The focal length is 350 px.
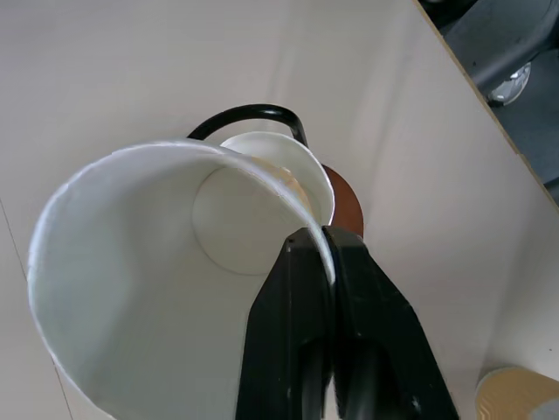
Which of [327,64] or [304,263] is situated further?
[327,64]

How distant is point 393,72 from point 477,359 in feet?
0.73

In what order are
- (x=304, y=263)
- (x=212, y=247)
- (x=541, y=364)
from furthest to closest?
(x=541, y=364)
(x=212, y=247)
(x=304, y=263)

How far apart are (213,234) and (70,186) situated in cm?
8.9

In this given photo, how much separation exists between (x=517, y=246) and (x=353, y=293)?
0.777 ft

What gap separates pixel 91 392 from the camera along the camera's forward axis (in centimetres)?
8.2

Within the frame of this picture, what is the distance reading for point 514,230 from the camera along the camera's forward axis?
0.798 ft

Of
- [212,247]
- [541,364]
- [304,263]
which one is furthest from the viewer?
[541,364]

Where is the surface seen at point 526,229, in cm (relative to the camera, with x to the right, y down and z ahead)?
(17.5, 1.3, 24.2)

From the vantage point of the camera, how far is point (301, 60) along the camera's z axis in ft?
0.95

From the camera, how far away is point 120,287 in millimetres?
110

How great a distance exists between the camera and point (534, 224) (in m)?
0.24

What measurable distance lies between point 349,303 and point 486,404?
22.2cm

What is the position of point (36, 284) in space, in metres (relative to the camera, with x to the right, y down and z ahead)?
(-0.056, 0.017, 0.079)

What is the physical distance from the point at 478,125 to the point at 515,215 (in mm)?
71

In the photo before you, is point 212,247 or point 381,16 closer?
point 212,247

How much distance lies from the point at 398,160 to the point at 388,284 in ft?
0.69

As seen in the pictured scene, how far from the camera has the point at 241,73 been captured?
29.8 centimetres

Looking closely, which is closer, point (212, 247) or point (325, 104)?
point (212, 247)

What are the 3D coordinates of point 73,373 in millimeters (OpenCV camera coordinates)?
(-49, 39, 82)

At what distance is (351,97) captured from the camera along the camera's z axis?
274 millimetres

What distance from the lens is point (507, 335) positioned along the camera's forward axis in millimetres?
238

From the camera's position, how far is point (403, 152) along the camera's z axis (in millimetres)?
259
